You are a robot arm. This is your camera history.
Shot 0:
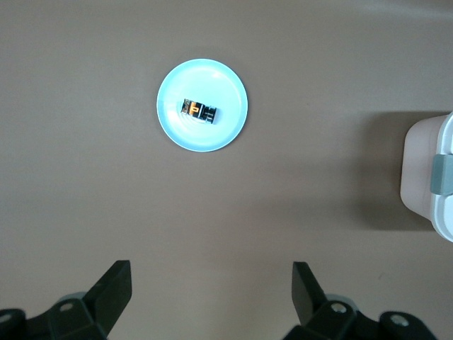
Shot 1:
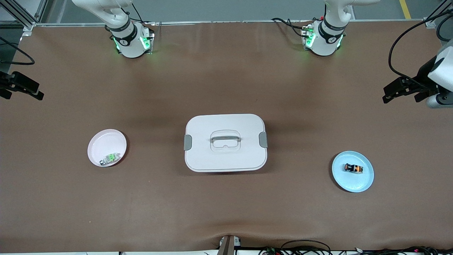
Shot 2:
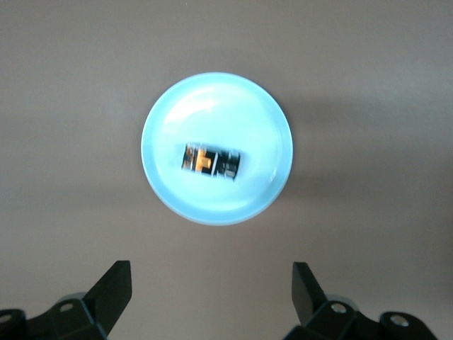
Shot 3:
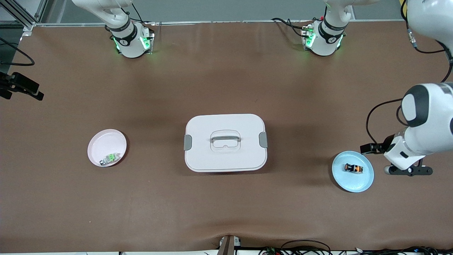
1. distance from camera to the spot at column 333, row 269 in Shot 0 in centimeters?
62.1
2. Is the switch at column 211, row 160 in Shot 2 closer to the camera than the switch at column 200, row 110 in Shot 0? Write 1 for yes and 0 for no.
1
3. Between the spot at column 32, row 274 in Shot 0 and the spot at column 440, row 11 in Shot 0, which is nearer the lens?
spot at column 440, row 11 in Shot 0
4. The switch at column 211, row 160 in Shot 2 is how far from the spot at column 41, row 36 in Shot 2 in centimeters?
25.6
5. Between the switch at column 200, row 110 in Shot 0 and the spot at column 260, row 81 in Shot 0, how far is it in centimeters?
14.2
